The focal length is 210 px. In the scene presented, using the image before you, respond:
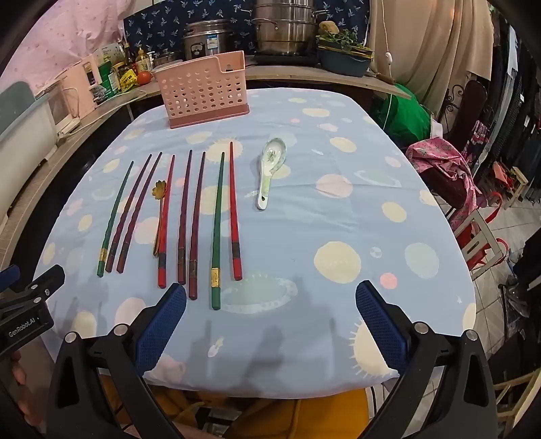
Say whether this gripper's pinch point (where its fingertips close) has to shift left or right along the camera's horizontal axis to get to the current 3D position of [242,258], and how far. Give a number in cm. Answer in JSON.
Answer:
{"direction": "left", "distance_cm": 2.9}

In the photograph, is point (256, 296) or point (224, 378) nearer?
point (224, 378)

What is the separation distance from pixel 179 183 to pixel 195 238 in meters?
0.105

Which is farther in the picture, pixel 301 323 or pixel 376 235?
pixel 376 235

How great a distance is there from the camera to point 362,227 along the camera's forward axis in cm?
21.6

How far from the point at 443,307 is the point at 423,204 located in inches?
5.83

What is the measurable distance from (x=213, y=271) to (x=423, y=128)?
1079 millimetres

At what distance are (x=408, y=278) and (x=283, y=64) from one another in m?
0.894

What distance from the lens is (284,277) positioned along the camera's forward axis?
0.613 feet

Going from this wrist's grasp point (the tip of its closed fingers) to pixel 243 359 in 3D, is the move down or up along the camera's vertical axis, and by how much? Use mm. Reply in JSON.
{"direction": "down", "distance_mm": 70}

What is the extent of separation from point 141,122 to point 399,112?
0.995 meters

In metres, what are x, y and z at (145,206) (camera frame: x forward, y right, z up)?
(0.248, -0.172, 0.029)

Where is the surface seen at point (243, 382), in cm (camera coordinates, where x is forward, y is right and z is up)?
(13.1, -2.3, -12.3)

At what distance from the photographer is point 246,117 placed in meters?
0.388

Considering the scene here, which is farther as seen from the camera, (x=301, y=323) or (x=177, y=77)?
(x=177, y=77)

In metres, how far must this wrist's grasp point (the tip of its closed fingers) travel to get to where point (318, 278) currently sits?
0.070

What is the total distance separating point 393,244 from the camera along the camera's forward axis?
202mm

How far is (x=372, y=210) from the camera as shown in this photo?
0.756 feet

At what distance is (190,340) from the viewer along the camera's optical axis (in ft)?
0.497

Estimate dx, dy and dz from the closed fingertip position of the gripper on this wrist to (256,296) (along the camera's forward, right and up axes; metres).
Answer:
(0.048, -0.015, -0.024)

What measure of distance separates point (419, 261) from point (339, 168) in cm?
16.5

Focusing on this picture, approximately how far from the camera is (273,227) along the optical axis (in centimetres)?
22.0

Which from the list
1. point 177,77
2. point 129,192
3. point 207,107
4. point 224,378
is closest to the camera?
point 224,378

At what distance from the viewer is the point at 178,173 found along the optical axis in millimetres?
286

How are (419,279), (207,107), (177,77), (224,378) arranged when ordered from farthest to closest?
(207,107) > (177,77) > (419,279) > (224,378)

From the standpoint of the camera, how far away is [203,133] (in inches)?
14.05

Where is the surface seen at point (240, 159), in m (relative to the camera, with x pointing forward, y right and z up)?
(0.294, -0.046, 0.099)
